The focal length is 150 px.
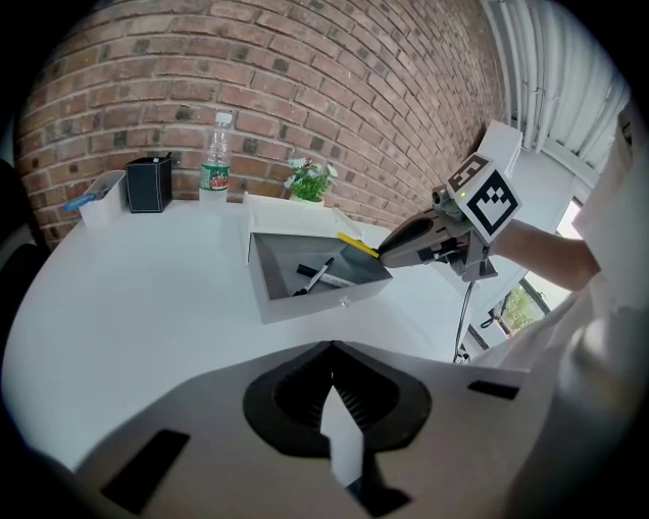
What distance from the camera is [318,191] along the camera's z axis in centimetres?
41.5

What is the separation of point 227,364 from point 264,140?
50.2 centimetres

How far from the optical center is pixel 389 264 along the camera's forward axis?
0.703 feet

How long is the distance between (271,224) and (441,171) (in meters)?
1.150

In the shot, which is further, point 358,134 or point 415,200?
point 415,200

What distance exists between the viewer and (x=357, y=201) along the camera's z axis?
2.194 feet

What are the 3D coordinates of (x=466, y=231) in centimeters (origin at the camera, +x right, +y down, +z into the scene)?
(15.7, -3.1, 13.2)

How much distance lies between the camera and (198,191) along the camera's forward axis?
347 mm

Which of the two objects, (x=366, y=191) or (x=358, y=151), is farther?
(x=366, y=191)

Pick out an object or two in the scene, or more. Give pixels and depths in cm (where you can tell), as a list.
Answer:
- black pen holder (149, 185)
- box (303, 300): 17.7 cm
- water bottle (214, 152)
- white tray (104, 210)
- black marker (316, 276): 25.1 cm

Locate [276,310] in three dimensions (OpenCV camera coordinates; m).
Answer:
(-0.056, 0.058, 0.167)

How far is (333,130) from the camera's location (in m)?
0.411

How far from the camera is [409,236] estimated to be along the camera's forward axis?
229mm

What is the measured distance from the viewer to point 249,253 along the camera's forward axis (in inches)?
9.37

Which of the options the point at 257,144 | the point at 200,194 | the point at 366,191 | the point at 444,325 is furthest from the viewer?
the point at 366,191

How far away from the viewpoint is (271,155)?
39.1 centimetres

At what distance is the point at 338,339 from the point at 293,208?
0.269 meters

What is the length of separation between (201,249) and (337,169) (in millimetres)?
498
